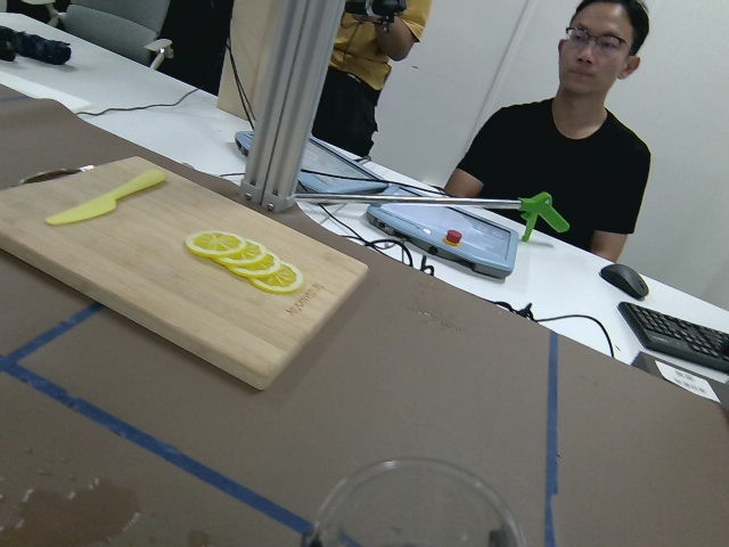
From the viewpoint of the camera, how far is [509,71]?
2.294 metres

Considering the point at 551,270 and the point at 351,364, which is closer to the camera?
the point at 351,364

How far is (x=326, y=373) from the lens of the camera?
17.91 inches

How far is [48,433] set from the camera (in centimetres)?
32.6

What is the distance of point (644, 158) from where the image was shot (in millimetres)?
1359

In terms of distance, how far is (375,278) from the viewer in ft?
2.045

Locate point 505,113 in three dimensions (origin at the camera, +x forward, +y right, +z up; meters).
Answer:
(1.461, 0.386, 0.439)

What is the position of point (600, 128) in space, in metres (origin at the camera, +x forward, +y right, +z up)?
(1.382, 0.617, 0.377)

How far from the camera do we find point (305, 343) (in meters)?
0.470

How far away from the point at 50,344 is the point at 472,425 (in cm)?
34.1

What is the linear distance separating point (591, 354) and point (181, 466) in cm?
48.8

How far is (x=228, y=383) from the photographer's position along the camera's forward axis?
0.410 meters

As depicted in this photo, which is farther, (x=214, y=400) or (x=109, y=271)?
(x=109, y=271)

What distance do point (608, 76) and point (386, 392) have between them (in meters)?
1.156

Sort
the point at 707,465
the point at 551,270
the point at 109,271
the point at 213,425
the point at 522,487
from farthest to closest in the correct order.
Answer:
the point at 551,270 → the point at 707,465 → the point at 109,271 → the point at 522,487 → the point at 213,425

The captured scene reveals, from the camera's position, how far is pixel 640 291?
1.122 meters

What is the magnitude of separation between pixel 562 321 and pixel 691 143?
176.1 centimetres

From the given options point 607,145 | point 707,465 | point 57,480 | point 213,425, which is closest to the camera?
point 57,480

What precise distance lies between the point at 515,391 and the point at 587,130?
1.081m

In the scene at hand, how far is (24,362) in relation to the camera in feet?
1.201

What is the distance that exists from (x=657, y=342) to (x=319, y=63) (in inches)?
29.66

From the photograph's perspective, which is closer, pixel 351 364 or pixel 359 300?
pixel 351 364

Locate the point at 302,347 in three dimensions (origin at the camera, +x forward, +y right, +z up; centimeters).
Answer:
(46.3, -5.6, -6.6)
